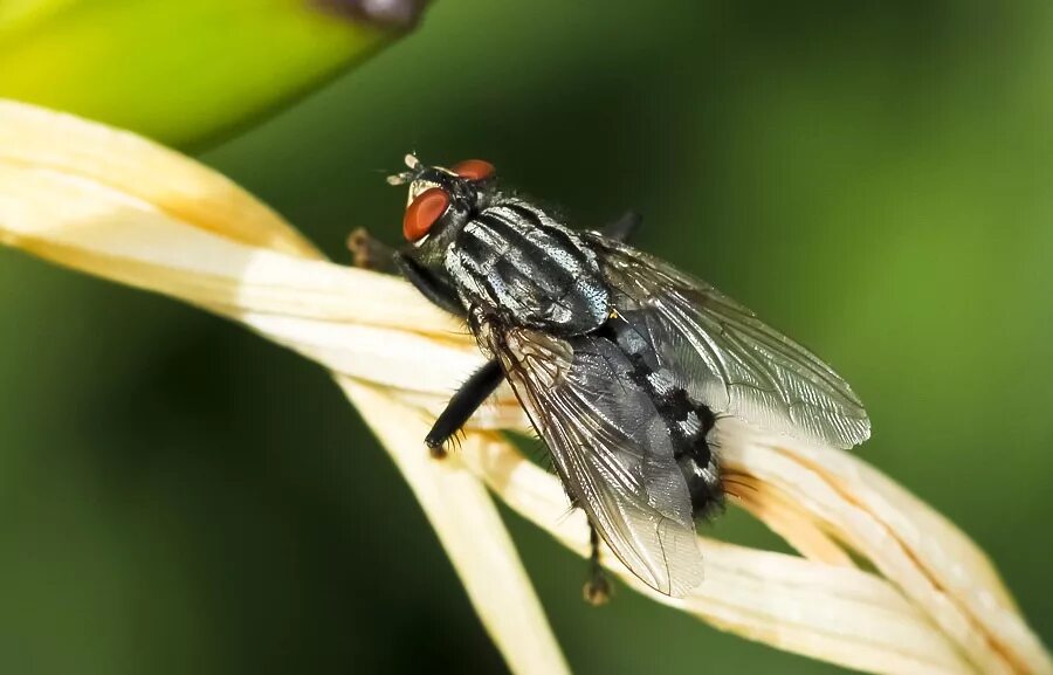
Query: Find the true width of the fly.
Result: The fly measures 0.8 centimeters across.
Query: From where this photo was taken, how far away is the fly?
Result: From where the picture was taken, the fly is about 4.6 centimeters away.
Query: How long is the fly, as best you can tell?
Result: Lengthwise, the fly comes in at around 1.4 centimeters.
